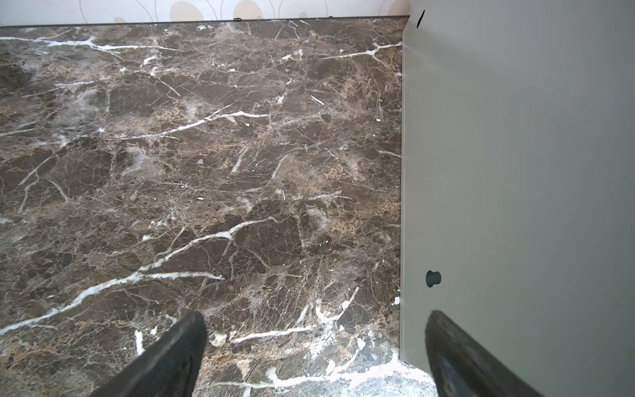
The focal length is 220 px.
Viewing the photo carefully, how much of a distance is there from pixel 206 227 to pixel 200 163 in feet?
0.279

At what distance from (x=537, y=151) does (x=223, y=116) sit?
1.128 ft

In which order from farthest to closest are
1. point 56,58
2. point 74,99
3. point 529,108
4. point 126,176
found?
point 56,58 → point 74,99 → point 126,176 → point 529,108

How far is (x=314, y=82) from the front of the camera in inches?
14.76

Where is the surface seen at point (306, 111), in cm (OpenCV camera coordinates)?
(-1.3, -12.7, 35.0)

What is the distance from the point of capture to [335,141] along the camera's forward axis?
335mm

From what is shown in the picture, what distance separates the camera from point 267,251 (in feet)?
0.871

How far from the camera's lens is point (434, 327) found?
0.089 metres

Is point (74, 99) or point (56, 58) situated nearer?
point (74, 99)

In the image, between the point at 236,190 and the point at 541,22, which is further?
the point at 236,190

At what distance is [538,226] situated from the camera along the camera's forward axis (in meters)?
0.131

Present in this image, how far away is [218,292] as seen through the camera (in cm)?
24.4

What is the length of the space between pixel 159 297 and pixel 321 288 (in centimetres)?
17.4

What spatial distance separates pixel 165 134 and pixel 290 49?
0.820 feet

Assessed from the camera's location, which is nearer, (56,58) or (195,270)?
(195,270)

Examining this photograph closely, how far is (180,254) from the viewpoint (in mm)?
253

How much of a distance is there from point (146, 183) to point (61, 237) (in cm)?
9.6

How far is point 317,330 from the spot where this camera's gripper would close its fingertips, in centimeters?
17.0

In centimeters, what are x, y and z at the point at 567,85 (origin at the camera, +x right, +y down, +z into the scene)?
(14.6, -6.1, 12.8)

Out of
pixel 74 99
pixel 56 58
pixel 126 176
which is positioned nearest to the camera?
pixel 126 176

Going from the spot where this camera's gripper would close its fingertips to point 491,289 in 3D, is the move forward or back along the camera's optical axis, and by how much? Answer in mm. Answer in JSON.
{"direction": "forward", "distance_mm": 61}

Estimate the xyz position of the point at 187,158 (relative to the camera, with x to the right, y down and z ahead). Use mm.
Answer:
(-169, -50, 297)

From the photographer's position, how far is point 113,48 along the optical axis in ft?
1.148

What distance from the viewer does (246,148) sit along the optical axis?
313 mm

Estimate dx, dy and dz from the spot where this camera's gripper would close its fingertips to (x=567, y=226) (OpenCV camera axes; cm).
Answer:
(13.4, -3.7, 2.3)

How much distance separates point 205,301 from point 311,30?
0.457 m

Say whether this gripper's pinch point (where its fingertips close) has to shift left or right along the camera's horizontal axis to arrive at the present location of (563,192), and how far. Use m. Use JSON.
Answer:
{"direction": "right", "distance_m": 0.137}
